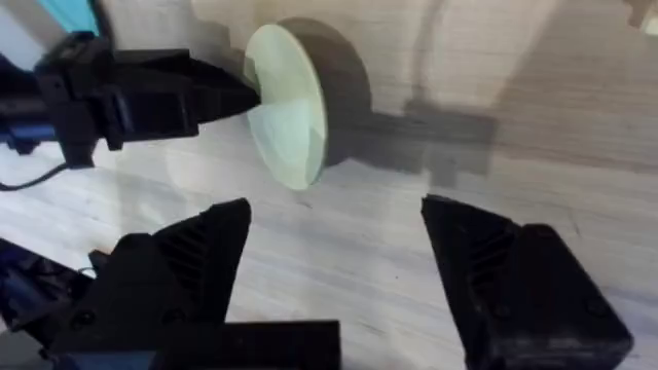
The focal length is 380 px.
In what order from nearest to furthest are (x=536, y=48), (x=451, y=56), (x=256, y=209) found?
(x=536, y=48), (x=451, y=56), (x=256, y=209)

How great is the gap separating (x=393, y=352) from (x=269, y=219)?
177 mm

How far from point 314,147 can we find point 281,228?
0.140m

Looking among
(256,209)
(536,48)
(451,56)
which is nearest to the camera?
(536,48)

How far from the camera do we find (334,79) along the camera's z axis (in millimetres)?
270

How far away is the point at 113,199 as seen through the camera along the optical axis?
476mm

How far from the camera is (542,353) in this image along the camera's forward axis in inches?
3.96

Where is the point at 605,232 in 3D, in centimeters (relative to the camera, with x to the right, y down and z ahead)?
(16.9, 3.3, 23.3)

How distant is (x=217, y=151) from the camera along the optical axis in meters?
0.354

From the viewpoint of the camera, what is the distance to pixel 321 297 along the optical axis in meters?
0.379

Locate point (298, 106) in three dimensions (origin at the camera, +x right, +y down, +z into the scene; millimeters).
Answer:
(-24, -49, 254)

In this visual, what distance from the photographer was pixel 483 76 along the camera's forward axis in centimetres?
22.6

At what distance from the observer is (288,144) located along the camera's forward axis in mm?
281

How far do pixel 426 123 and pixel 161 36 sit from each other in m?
0.237

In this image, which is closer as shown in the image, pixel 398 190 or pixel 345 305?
pixel 398 190

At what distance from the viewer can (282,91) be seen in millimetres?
268

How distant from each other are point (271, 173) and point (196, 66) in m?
0.102

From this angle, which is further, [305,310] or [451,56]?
[305,310]

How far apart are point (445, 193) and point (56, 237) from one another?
2.070ft

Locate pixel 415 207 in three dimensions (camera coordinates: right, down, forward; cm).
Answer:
(6.2, 2.1, 28.5)

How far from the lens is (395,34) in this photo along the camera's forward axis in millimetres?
238

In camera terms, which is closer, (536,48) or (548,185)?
(536,48)

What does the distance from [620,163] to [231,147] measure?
28.8 cm
